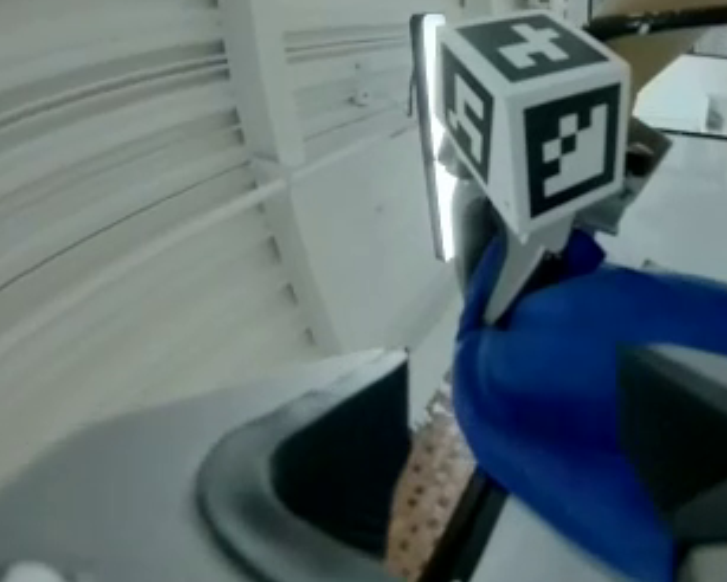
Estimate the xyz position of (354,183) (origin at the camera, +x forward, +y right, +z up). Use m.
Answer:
(1.620, -0.058, 0.475)

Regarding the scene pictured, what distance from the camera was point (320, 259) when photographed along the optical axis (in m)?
1.37

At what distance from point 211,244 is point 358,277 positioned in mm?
755

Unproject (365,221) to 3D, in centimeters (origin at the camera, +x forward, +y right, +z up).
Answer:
(175.5, 0.3, 32.8)

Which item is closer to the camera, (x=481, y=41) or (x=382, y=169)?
(x=481, y=41)

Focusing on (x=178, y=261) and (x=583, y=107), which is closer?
(x=583, y=107)

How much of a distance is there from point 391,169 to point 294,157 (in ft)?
2.53

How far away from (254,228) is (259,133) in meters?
0.37

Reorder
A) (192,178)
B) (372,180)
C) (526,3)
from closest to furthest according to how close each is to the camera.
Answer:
(192,178), (372,180), (526,3)

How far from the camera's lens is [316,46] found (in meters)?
1.23

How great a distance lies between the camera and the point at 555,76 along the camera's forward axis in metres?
0.10

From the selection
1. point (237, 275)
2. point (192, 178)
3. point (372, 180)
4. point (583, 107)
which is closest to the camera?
point (583, 107)

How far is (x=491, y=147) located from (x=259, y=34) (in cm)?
103.3

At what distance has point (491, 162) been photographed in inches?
5.59

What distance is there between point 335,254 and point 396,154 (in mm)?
595

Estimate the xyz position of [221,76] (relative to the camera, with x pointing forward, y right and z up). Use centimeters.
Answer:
(103.3, -48.8, 61.8)

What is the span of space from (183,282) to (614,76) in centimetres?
133.4

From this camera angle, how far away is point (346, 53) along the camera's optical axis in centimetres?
133.2

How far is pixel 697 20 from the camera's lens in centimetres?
7.6

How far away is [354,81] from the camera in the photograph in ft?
4.65

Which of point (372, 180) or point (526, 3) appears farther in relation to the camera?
point (526, 3)

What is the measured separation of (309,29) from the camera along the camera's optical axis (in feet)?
3.85

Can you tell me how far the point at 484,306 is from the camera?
0.23 metres
